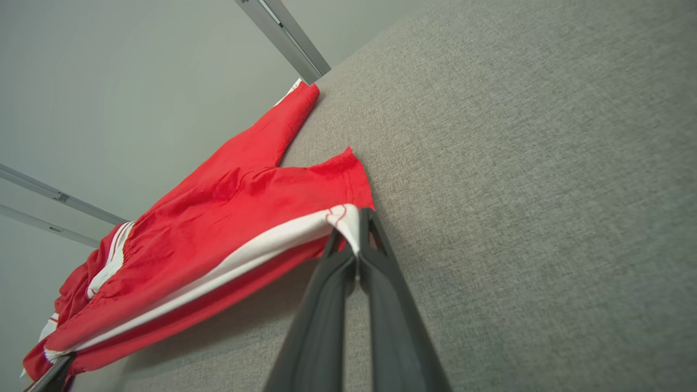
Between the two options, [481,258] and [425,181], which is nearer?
[481,258]

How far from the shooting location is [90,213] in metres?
0.95

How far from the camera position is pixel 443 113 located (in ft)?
0.61

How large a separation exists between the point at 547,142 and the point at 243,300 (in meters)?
0.22

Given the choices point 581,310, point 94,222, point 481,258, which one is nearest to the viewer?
point 581,310

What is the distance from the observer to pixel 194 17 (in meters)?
0.55

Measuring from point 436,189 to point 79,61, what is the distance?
0.85 metres

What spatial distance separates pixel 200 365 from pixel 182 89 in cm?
67.4

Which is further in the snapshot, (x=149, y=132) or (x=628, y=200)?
(x=149, y=132)

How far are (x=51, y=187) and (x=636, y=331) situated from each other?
4.465ft

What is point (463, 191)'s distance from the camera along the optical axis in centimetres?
14.9

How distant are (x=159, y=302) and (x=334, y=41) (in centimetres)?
61.3

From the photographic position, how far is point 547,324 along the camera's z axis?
105 mm

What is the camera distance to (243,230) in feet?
0.68

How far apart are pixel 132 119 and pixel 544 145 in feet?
2.99

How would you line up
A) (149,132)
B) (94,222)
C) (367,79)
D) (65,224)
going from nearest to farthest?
(367,79) → (149,132) → (65,224) → (94,222)

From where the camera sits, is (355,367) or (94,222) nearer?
(355,367)

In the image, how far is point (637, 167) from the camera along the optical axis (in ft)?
0.37

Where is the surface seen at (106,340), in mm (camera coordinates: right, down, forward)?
(-199, 119, 209)

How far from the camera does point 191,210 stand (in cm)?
28.5

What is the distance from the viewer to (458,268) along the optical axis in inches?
5.20

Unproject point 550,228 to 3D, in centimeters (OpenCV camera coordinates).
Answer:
(9.0, 1.5, 11.9)

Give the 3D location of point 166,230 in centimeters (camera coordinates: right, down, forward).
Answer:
(-18.5, 3.6, 26.7)
